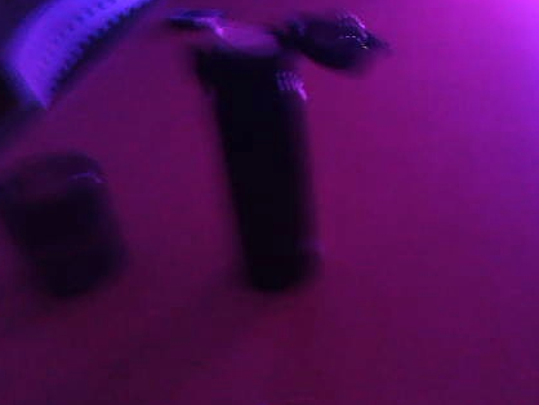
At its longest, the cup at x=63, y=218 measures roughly 11.5cm.
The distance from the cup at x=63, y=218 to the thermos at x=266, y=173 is 17.0cm.
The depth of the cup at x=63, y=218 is 45.3cm.
